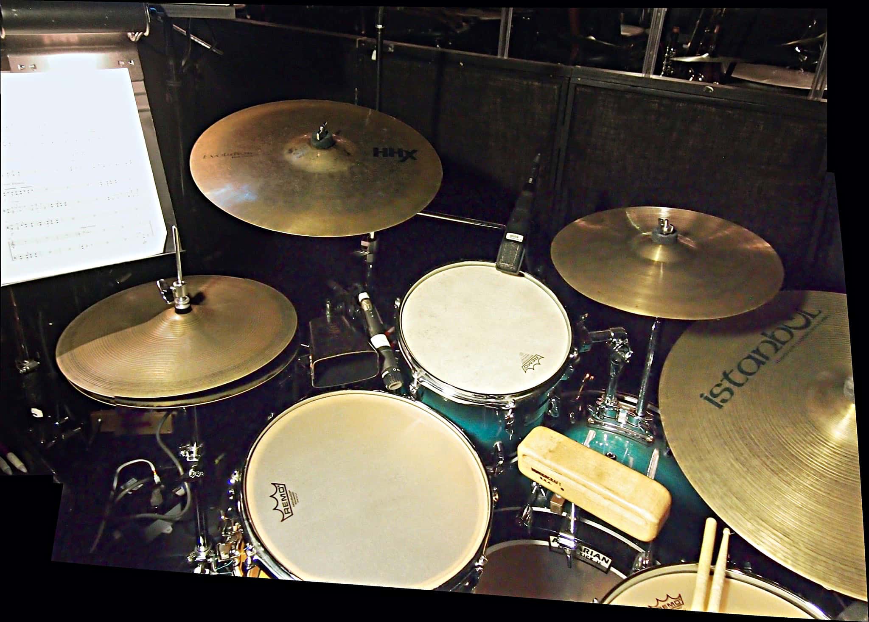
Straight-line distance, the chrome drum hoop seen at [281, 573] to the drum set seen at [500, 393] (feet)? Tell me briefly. Around 1.4 feet, point to point.
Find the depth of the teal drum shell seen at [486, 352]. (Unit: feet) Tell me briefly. Approximately 5.2 feet.
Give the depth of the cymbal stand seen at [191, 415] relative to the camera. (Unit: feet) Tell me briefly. 5.3 feet, roughly.
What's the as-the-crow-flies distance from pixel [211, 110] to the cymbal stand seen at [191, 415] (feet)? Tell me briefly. It comes to 1.7 feet.
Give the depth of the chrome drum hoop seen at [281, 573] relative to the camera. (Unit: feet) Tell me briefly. Looks like 4.4 feet.
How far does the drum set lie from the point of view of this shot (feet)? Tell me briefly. Depth: 5.0 feet.
